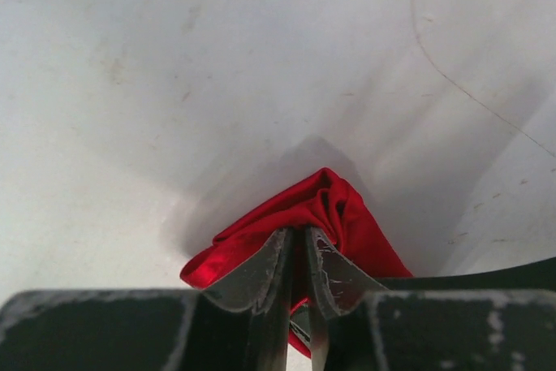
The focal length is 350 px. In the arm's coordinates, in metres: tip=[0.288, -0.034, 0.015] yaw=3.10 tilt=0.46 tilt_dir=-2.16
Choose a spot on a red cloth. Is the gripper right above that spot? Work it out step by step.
Red cloth: at (320, 202)
Spot straight below the gripper: (292, 220)
Offset right in the image ≈ 0.009 m
Offset up in the image ≈ 0.012 m
Image right, in the arm's axes = (cos(yaw), sin(yaw)) = (cos(3.10), sin(3.10)) = (-0.999, 0.042)
Image up, in the arm's axes = (-sin(yaw), cos(yaw)) = (-0.042, -0.999)
Move = offset right · image right + offset up · image up = 0.009 · (-0.999, 0.042) + 0.012 · (-0.042, -0.999) = (-0.009, -0.012) m
Target = tip + move = (0.288, -0.034) + (-0.009, -0.012) = (0.279, -0.046) m
Distance to move = √((-0.009)² + (-0.012)²) = 0.015 m
Lined up (within 0.02 m)? 0.015 < 0.02, so yes
